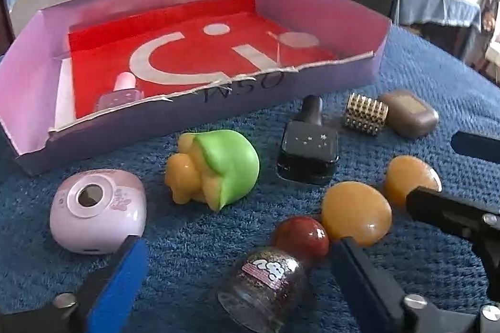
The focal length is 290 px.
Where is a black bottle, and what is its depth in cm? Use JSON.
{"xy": [308, 158], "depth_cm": 15.7}
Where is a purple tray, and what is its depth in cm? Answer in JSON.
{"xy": [22, 92], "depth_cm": 17.6}
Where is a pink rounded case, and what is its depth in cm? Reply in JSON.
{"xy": [98, 208], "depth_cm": 12.3}
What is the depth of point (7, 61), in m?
0.151
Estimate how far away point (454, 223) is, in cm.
10.7
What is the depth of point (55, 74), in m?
0.268
